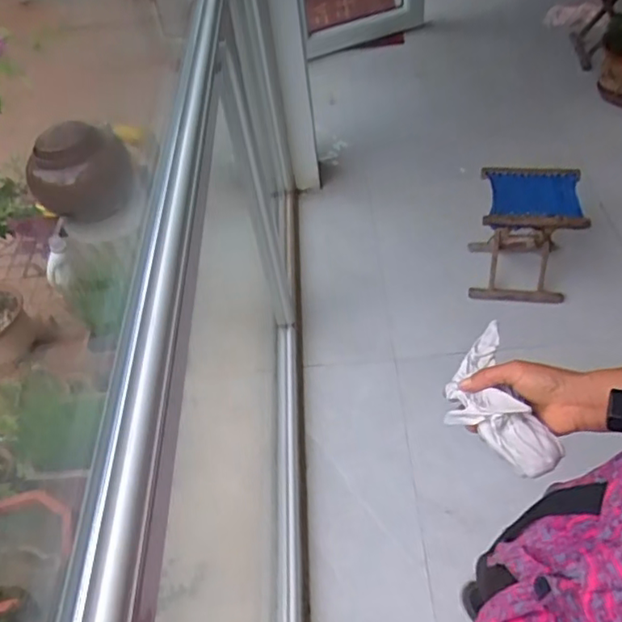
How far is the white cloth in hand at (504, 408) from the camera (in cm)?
60.1
